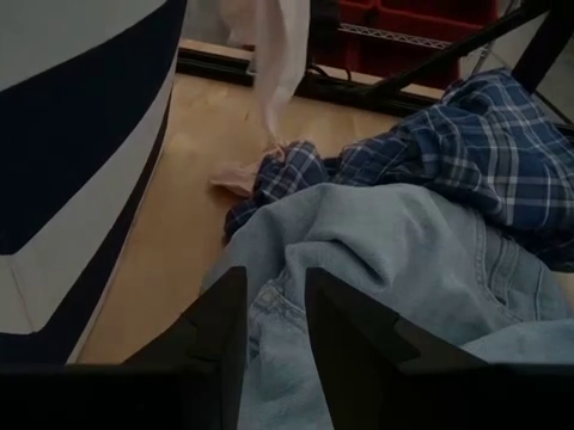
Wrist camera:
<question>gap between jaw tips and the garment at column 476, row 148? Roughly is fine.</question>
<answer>Approximately 295 millimeters</answer>
